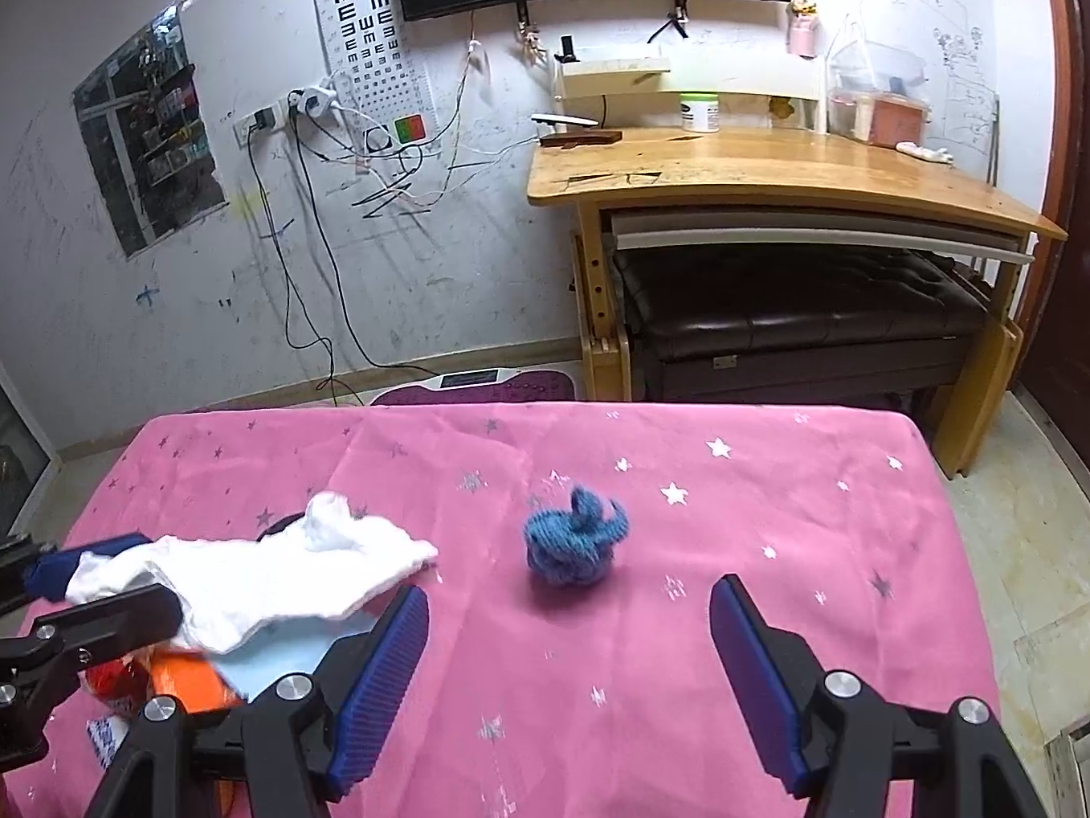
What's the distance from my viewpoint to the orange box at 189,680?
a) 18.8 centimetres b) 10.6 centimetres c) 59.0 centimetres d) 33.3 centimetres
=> b) 10.6 centimetres
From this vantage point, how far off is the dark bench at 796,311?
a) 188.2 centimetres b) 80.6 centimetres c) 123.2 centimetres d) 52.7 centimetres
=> b) 80.6 centimetres
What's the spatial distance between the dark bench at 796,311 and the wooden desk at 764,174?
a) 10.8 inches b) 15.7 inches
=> a) 10.8 inches
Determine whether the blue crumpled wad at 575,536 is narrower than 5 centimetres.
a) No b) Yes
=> b) Yes
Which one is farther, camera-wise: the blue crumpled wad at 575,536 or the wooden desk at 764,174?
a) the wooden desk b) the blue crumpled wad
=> a) the wooden desk
